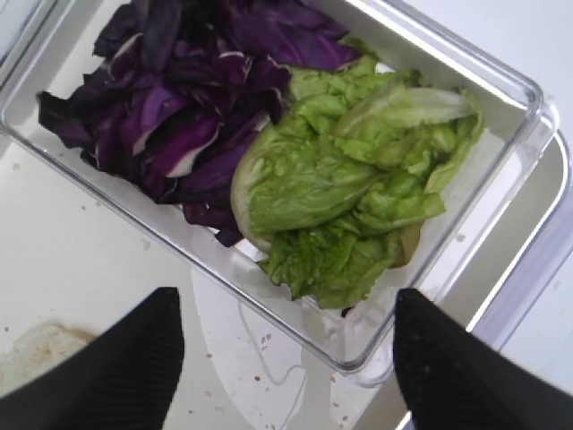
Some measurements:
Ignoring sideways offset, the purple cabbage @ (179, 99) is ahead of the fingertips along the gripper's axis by 11.3cm.
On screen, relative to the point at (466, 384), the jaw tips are higher.
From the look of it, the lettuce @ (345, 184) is 20.0cm from the camera.
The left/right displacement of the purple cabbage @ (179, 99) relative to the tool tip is 5.1cm to the left.
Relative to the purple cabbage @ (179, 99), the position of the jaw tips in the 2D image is lower.
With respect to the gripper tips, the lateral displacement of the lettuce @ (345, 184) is 2.7cm to the right.
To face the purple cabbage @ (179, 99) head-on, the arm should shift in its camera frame up.
